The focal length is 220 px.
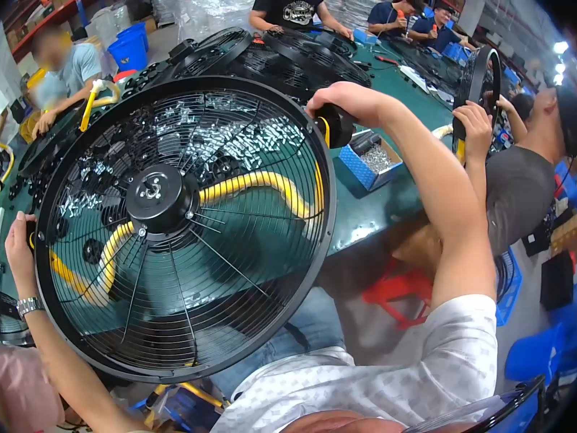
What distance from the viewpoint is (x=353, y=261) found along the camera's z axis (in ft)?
4.297

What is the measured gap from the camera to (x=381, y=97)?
0.774ft

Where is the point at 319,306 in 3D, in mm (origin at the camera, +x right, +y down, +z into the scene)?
(87, 245, 568)

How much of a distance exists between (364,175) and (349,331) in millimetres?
987

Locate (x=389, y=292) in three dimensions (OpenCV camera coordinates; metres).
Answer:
(0.609, 0.445, 1.172)

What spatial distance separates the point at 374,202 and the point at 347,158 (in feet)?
0.426

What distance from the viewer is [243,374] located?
44.9cm

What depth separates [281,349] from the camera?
0.503m

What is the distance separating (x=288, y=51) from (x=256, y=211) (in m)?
0.508

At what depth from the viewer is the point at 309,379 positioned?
29.6 centimetres

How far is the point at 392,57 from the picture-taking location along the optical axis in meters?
1.082

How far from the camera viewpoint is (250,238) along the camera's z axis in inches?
18.73

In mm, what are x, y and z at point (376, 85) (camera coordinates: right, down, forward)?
(433, -634, 876)

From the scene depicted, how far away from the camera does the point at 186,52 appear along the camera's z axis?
52.4cm

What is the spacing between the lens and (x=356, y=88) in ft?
0.783
